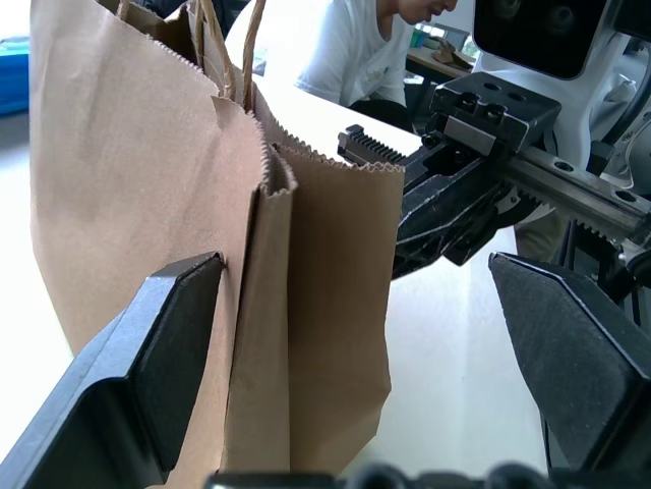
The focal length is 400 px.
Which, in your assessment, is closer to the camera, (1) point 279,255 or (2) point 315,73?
(1) point 279,255

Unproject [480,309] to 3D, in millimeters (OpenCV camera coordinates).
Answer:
(125, 53, 325)

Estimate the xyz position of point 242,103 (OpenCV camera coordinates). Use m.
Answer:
(-0.022, -0.037, 0.105)

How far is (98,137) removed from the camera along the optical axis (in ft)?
0.474

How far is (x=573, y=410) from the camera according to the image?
72 mm

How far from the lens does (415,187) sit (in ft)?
0.399

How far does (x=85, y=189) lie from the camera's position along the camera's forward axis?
0.154 meters

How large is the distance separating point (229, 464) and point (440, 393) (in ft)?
0.591

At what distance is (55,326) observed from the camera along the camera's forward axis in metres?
0.212

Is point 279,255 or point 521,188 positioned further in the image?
point 521,188

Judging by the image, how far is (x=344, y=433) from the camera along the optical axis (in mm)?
139

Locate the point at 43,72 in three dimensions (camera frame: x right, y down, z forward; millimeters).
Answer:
(-118, -72, 167)

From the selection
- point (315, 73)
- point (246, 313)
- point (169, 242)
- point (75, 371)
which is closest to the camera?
point (75, 371)

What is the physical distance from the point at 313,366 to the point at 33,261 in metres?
0.214

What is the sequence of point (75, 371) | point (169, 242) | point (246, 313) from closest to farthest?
point (75, 371) < point (246, 313) < point (169, 242)

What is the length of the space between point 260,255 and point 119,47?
9.7cm

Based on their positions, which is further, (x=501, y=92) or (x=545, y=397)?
(x=501, y=92)

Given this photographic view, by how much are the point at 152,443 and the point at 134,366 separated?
0.051 feet

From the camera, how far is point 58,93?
160 mm

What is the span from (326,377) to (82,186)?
11.8cm

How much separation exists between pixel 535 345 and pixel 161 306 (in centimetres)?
7.5

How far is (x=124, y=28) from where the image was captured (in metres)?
0.129

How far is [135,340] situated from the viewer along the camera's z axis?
6.4 centimetres
